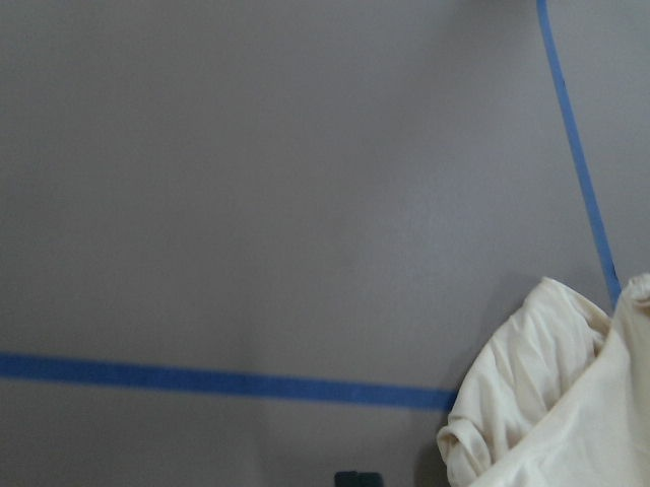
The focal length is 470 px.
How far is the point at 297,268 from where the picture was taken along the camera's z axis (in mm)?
248

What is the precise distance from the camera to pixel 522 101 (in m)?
0.35

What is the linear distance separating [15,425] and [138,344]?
5.5 cm

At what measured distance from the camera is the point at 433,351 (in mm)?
242

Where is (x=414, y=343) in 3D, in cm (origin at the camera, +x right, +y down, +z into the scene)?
(4.6, 5.0, 24.2)

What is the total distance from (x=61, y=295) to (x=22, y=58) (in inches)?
5.88

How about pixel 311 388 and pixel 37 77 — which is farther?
pixel 37 77

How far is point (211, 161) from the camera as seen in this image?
26.6 centimetres

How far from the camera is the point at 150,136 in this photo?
0.27 meters

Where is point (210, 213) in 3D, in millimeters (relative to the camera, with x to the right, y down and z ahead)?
(-61, -17, 251)

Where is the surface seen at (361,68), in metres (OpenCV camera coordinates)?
(0.024, -0.123, 0.326)

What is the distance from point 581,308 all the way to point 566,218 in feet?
0.21

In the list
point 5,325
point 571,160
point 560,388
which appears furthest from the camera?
point 571,160

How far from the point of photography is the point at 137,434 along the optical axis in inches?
7.83

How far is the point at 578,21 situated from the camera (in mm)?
412

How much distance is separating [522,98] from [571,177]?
7.1 cm

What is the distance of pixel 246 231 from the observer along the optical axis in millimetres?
251

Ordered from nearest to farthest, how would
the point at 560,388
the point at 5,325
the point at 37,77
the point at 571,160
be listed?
the point at 5,325 → the point at 560,388 → the point at 37,77 → the point at 571,160

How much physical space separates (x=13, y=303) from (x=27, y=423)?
53 millimetres

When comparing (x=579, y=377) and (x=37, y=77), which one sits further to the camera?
(x=37, y=77)

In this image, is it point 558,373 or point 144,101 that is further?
point 144,101

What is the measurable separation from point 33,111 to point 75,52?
0.05 metres

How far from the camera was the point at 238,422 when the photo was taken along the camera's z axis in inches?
8.25
